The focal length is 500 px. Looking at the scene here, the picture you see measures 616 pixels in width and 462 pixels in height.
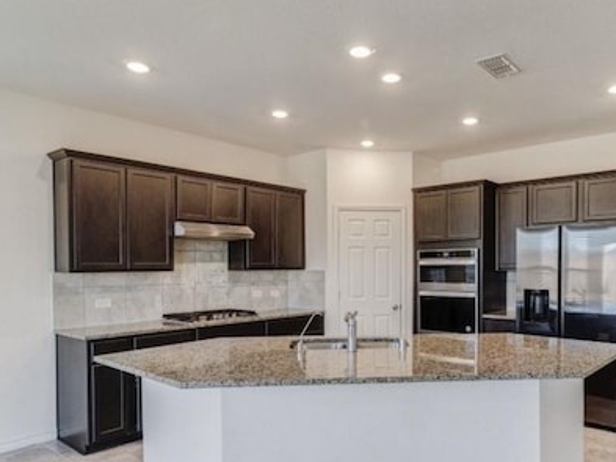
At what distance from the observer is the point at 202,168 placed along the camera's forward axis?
5.30 meters

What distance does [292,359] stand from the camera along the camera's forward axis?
2619 mm

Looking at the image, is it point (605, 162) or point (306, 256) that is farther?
point (306, 256)

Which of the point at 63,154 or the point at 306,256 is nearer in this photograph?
the point at 63,154

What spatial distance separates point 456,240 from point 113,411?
3.48 m

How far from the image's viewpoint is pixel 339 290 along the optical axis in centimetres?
550

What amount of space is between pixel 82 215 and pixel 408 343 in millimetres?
2677

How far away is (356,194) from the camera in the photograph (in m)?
5.61

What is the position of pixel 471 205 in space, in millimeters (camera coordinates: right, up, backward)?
(1691, 259, -5040)

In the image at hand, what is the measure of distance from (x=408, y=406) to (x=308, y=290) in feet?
11.0

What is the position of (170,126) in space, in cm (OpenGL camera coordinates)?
(-125, 96, -493)

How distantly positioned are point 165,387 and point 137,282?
2098mm

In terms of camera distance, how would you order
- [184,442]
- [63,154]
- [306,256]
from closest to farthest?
[184,442]
[63,154]
[306,256]

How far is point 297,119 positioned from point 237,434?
115 inches

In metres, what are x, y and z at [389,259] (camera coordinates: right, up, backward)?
(0.93, -0.32, -5.57)

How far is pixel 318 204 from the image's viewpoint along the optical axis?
567 centimetres

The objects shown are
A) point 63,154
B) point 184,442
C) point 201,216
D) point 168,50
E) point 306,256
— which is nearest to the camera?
point 184,442

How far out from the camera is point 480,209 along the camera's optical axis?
495 centimetres

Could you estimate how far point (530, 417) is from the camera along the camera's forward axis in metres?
2.37

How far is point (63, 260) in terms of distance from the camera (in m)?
4.12

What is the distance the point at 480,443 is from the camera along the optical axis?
239 cm

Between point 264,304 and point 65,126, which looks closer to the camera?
point 65,126

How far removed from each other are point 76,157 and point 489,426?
3475 millimetres
